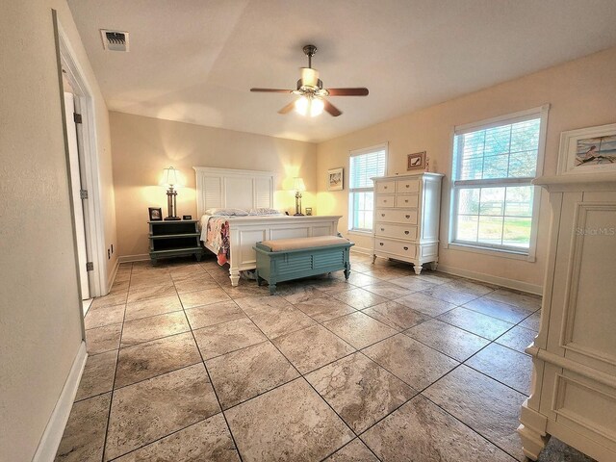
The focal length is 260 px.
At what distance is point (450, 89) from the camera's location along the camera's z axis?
3.25 meters

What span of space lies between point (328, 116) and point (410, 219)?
2.19m

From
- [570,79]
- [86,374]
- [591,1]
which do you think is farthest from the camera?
[570,79]

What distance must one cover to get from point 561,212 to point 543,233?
8.32 ft

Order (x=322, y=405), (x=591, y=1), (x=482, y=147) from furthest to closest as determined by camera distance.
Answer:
(x=482, y=147) > (x=591, y=1) > (x=322, y=405)

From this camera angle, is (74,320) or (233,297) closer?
(74,320)

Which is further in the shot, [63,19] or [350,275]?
[350,275]

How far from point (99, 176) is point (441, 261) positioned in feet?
14.6

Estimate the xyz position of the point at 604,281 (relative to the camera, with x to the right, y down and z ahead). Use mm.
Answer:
(980, 167, 853)

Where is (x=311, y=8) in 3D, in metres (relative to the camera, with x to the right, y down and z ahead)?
(0.03, -1.72, 2.00)

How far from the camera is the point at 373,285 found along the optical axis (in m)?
3.20

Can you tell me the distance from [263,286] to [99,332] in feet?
5.12

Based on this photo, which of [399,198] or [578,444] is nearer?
[578,444]

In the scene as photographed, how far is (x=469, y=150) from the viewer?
3.47 m

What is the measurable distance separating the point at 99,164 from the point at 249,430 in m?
3.06

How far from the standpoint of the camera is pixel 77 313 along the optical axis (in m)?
1.68

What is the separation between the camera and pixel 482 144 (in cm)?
333

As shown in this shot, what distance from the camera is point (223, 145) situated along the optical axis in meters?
5.02

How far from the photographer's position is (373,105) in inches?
151

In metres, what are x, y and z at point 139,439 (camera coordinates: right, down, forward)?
(-0.73, 0.90, 1.12)

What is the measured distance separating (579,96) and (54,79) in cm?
429

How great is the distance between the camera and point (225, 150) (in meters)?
5.04

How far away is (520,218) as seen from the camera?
10.0 ft
